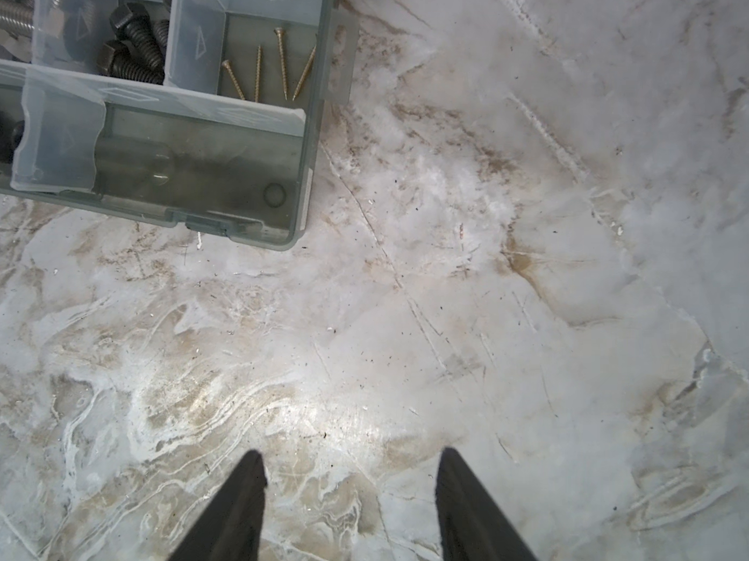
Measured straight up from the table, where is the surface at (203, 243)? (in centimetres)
0.0
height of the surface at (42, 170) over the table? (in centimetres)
4.4
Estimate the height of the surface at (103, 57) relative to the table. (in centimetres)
2.2
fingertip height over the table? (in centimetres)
15.2
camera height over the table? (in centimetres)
24.1
